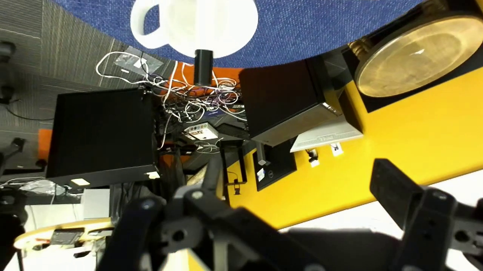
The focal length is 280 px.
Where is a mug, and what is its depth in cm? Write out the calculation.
Location: (234, 26)
Opposite edges: (131, 29), (256, 29)
Size in the image = 256 - 131 = 125 px
Actual size ~ 12.5 cm
Depth = focal length * actual size / size in the image = 280 * 12.5 / 125 = 28.0 cm
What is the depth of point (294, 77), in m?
1.455
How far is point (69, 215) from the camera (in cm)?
353.6
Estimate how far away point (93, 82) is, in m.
1.614
